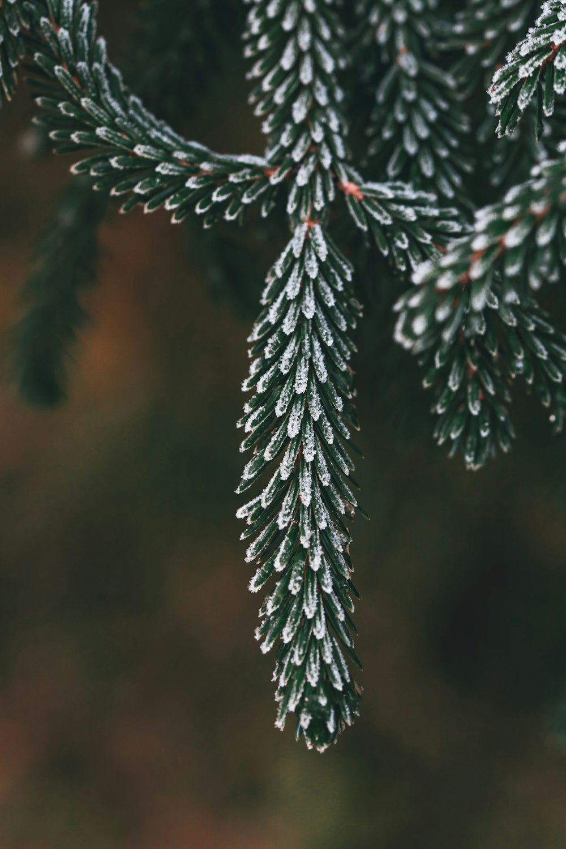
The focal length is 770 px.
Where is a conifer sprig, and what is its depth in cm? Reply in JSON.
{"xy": [306, 480], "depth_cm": 14.6}
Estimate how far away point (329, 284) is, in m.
0.16
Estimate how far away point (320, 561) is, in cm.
14.4
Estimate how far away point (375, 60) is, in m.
0.19
